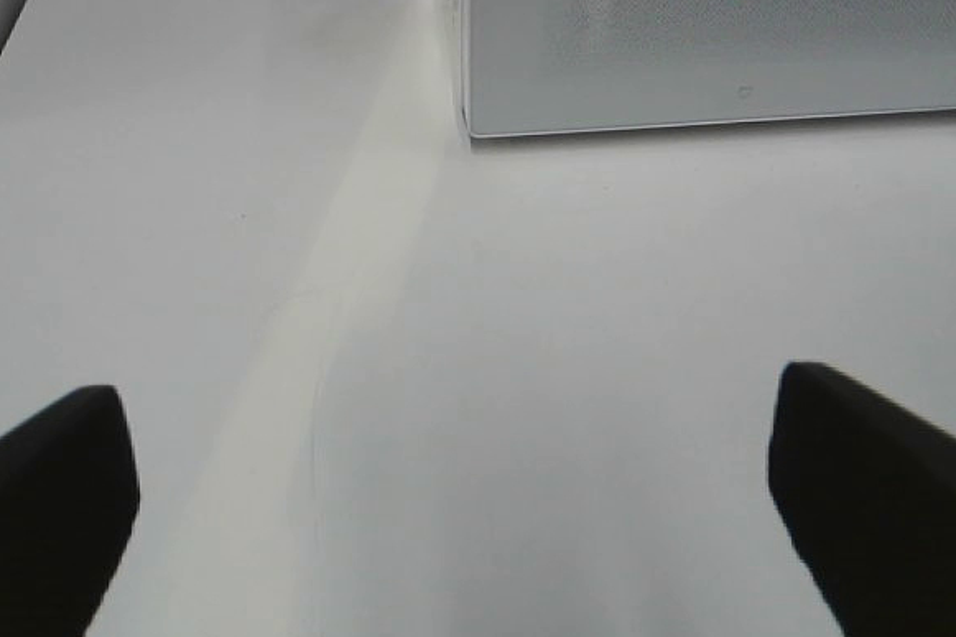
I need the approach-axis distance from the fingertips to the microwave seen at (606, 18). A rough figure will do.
That'd be 39 cm.
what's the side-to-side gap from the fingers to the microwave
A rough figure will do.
Best guess: 9 cm to the right.
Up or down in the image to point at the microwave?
Move up in the image.
